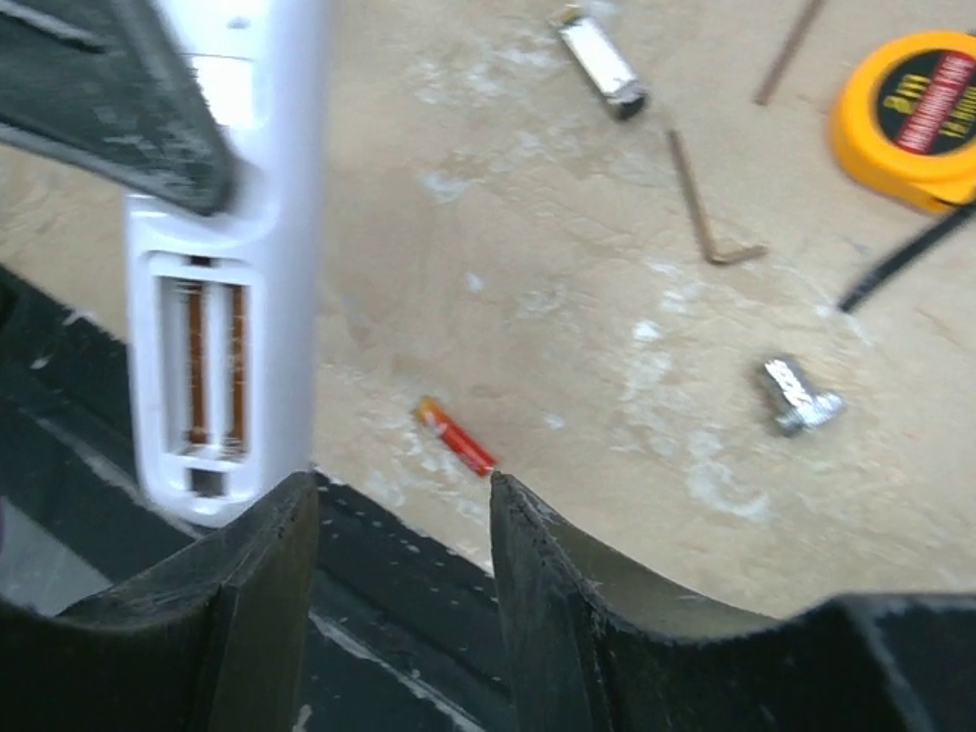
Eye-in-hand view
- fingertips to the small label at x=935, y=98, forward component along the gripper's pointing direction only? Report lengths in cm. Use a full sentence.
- To be level with the small label at x=935, y=98, the gripper must still advance 15.2 cm.
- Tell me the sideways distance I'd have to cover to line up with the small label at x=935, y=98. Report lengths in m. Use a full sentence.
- The lateral shift required before the jaws line up with the small label at x=935, y=98 is 0.192 m right.
